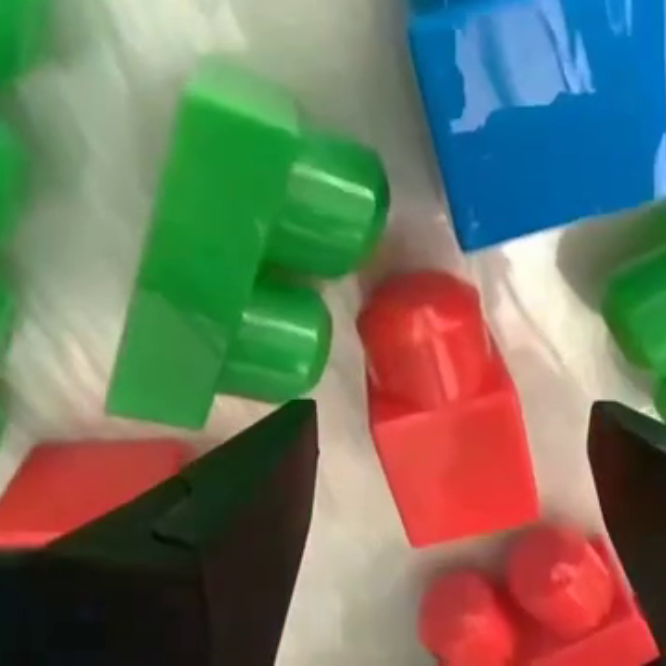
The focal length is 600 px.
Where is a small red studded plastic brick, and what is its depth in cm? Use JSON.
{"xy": [444, 411], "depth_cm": 12.8}
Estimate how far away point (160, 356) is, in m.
0.116
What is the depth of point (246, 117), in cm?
9.7
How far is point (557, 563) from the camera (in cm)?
17.0
